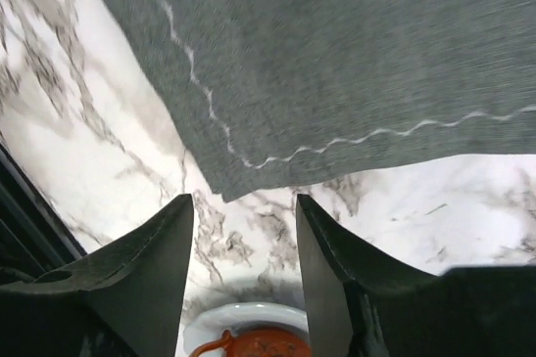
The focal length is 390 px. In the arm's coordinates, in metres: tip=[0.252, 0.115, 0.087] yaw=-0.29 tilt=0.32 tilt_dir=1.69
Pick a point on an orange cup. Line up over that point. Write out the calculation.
Orange cup: pixel (257, 356)
Going straight down, the gripper lands at: (264, 117)
Gap right in the picture ≈ -0.001 m
Gap up in the picture ≈ -0.178 m
Picture right, in the arm's axes = (cos(yaw), sin(yaw)) = (cos(-0.29), sin(-0.29)) = (0.958, -0.286)
Picture up, in the arm's axes = (-sin(yaw), cos(yaw)) = (0.286, 0.958)
Move = gap right × picture right + gap up × picture up = -0.001 × (0.958, -0.286) + (-0.178) × (0.286, 0.958) = (-0.052, -0.170) m
Goal = tip + move = (0.252, 0.115) + (-0.052, -0.170) = (0.200, -0.055) m
Length of the move = √((-0.052)² + (-0.170)²) = 0.178 m
Lined up already (within 0.02 m)? 0.178 ≥ 0.02, so no
